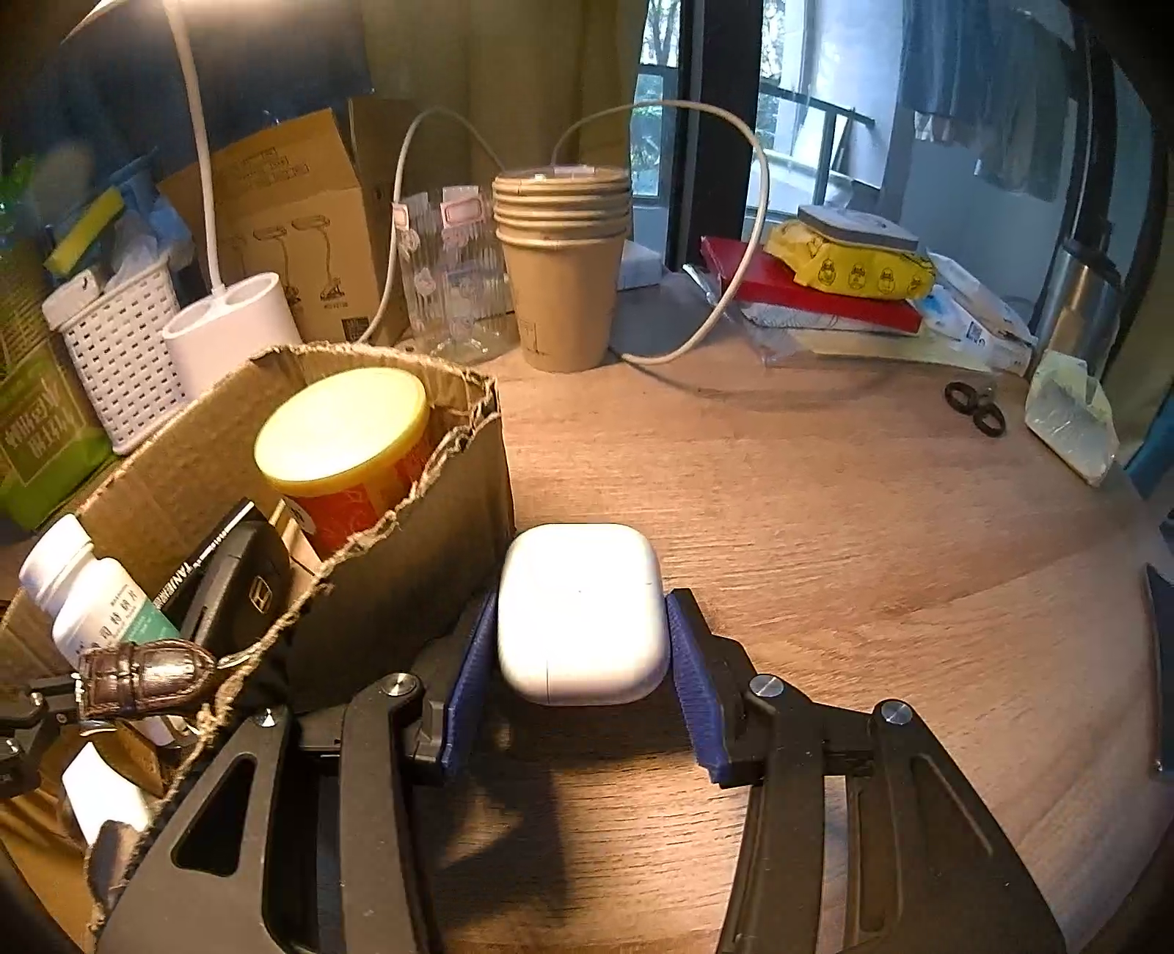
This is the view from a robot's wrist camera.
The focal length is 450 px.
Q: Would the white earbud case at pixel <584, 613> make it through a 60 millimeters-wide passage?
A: Yes.
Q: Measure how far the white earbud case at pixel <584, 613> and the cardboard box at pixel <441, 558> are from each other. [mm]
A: 42
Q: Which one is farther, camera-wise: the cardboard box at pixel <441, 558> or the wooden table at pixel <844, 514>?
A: wooden table
